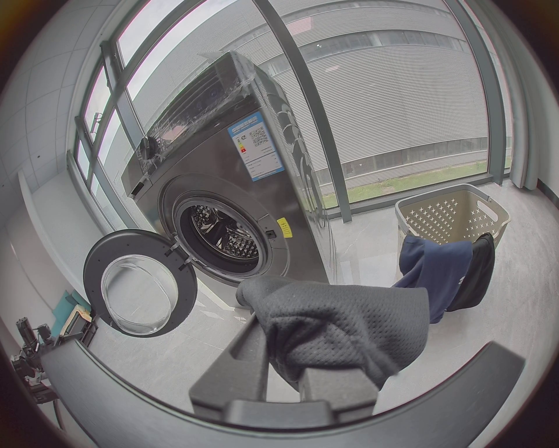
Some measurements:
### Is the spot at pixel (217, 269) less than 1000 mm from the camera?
yes

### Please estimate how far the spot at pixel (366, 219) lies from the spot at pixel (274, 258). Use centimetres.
approx. 81.3 cm

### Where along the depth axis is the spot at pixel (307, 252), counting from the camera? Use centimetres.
approx. 36.8 cm

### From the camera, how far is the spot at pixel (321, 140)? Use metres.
approx. 0.756 m

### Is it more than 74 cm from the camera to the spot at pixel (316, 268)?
no

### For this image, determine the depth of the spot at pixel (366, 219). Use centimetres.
approx. 94.9 cm

